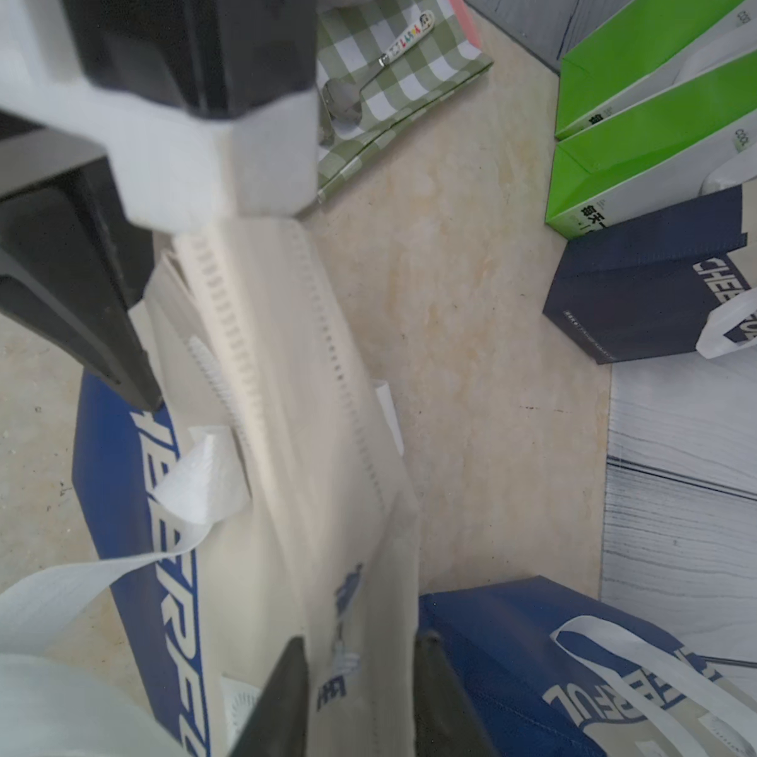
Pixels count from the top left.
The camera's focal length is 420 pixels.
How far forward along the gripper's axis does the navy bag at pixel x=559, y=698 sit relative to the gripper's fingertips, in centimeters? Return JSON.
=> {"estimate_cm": 11.0}
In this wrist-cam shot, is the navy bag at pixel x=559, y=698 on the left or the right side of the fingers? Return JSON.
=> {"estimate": "right"}
